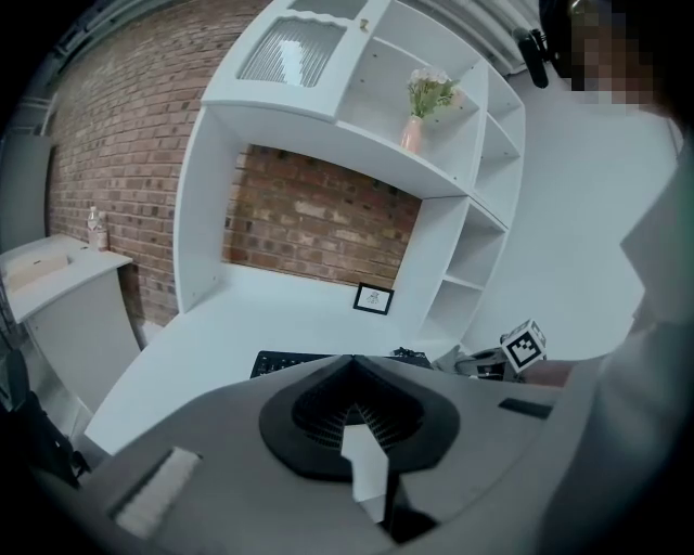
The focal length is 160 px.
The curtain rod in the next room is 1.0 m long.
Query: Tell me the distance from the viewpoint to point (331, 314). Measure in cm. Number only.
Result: 58.0
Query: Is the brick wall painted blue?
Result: No, the bricks are reddish brown.
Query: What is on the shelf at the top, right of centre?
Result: It is a pink vase holding flowers.
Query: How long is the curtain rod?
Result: 1.0 m
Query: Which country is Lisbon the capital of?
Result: Lisbon is the capital of Portugal.
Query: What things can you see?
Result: I can see a white desk with shelves, a vase of flowers, a keyboard, a small framed picture, a bottle, a cube with a black-and-white marker and a brick wall.
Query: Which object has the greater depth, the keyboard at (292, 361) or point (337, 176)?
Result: point (337, 176)
